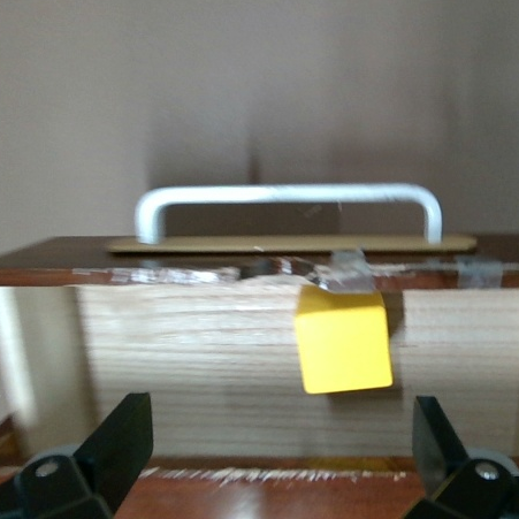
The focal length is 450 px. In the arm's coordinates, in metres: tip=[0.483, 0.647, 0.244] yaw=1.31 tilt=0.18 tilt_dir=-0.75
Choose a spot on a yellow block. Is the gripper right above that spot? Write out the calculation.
Yellow block: pixel (341, 328)
Where the gripper would land: (306, 319)
Gap right in the image ≈ 0.018 m
Gap up in the image ≈ -0.005 m
Image right, in the arm's axes = (cos(yaw), sin(yaw)) = (cos(1.31), sin(1.31)) = (0.258, 0.966)
Image up, in the arm's axes = (-sin(yaw), cos(yaw)) = (-0.966, 0.258)
Move = gap right × image right + gap up × image up = 0.018 × (0.258, 0.966) + (-0.005) × (-0.966, 0.258) = (0.009, 0.016) m
New position = tip + move = (0.483, 0.647) + (0.009, 0.016) = (0.492, 0.663) m
Length of the move = √(0.009² + 0.016²) = 0.018 m
Lined up (within 0.02 m)? 0.018 < 0.02, so yes
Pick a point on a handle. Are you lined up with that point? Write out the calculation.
Handle: pixel (149, 211)
Where the gripper would land: (306, 319)
Gap right in the image ≈ -0.087 m
Gap up in the image ≈ 0.055 m
Image right, in the arm's axes = (cos(yaw), sin(yaw)) = (cos(1.31), sin(1.31)) = (0.258, 0.966)
Image up, in the arm's axes = (-sin(yaw), cos(yaw)) = (-0.966, 0.258)
Move = gap right × image right + gap up × image up = -0.087 × (0.258, 0.966) + 0.055 × (-0.966, 0.258) = (-0.076, -0.070) m
New position = tip + move = (0.483, 0.647) + (-0.076, -0.070) = (0.407, 0.577) m
Length of the move = √((-0.076)² + (-0.070)²) = 0.103 m
Lined up (within 0.02 m)? 0.103 ≥ 0.02, so no
